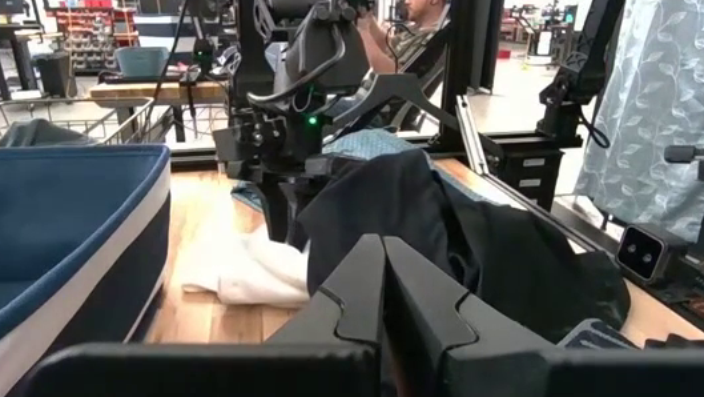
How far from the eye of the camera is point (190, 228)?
617 mm

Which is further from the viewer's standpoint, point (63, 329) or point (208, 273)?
point (208, 273)

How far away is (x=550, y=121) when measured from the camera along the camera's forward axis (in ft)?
3.289

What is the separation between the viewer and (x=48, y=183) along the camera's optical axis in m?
0.441

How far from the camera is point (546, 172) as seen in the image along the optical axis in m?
1.027

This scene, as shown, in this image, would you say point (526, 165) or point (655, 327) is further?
point (526, 165)

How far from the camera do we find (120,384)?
35 mm

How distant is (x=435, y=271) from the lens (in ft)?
0.277

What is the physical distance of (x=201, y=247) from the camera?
556 millimetres

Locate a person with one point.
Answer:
[426,5]

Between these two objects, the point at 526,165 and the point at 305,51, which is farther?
the point at 526,165

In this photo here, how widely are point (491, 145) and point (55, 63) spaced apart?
3783mm

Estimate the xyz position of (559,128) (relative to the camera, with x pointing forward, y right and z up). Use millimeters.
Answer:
(984, 472, 159)

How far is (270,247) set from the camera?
497mm

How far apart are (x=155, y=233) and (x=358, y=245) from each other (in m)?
0.346

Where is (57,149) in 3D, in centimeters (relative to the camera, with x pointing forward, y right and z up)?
(43.6, -30.5, 5.0)

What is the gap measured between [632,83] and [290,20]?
3.142m

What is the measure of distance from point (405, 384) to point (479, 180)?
0.773m
